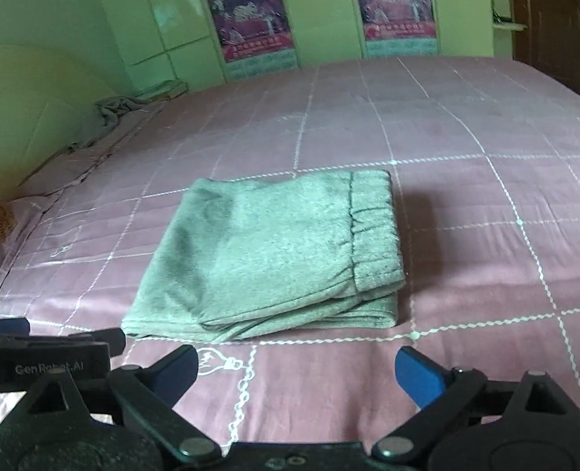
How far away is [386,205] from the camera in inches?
12.50

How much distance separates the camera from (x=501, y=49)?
1.601 meters

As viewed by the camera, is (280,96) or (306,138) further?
(280,96)

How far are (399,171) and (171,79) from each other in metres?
1.689

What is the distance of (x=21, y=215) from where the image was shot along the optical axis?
70.1 cm

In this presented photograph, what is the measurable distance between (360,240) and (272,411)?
0.166m

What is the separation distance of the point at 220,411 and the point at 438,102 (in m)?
0.724

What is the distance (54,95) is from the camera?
3.643 ft

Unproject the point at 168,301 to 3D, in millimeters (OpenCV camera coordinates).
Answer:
(-129, 67, 334)

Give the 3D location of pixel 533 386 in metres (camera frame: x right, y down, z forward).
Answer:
(0.068, 0.040, 0.069)

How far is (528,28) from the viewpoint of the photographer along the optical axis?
4.907 ft

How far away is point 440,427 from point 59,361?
16.4 centimetres

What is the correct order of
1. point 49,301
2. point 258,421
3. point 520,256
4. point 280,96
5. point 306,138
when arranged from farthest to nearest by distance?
point 280,96 → point 306,138 → point 49,301 → point 520,256 → point 258,421

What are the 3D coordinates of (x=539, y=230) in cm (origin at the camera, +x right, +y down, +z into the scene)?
(30.5, -1.6, 33.3)

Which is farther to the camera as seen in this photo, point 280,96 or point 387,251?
point 280,96

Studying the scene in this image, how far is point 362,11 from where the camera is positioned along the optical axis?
1.386 metres

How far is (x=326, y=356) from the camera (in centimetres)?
27.6

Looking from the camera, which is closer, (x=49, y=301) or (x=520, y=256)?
(x=520, y=256)

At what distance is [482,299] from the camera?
11.01 inches

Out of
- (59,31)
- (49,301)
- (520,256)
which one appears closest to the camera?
(520,256)

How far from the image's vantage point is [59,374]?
75 millimetres

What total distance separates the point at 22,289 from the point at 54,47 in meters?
1.257

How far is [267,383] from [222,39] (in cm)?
176.6
